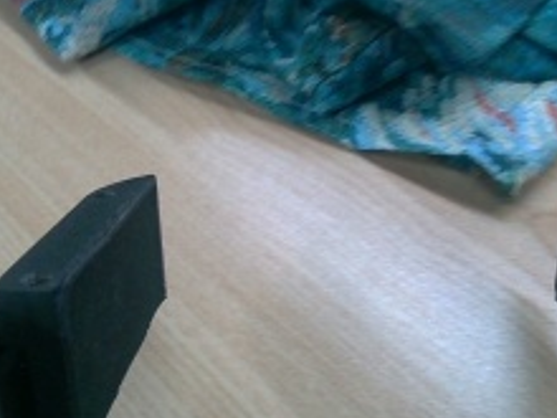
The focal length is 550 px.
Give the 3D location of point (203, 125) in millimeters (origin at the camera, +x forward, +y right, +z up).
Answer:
(158, -21, 24)

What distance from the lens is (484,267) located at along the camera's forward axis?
0.400ft

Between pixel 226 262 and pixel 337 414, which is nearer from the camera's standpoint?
pixel 337 414

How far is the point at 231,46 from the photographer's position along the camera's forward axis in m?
0.168

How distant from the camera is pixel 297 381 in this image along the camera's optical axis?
117 millimetres

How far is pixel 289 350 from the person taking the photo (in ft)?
0.397

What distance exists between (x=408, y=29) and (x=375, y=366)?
88mm

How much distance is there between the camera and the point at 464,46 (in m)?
0.143

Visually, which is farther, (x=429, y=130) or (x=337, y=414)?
(x=429, y=130)

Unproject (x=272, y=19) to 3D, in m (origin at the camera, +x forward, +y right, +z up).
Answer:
(0.155, -0.002, 0.054)

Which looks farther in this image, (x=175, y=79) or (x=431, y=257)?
(x=175, y=79)

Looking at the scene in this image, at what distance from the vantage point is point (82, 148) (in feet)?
0.531

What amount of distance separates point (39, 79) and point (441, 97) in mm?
127

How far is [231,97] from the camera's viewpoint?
16.2 cm

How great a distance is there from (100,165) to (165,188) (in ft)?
0.073

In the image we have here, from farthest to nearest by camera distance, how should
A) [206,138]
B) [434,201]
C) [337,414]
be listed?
1. [206,138]
2. [434,201]
3. [337,414]

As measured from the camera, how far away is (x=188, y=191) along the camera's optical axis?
5.81 inches

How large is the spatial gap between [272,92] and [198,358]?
0.075 metres

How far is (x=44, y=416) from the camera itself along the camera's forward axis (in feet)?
0.225

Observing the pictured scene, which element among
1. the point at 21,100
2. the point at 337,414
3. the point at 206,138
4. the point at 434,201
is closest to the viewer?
the point at 337,414

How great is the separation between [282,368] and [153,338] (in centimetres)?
3.1

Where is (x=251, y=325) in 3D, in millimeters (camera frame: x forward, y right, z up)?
(125, -6, -26)
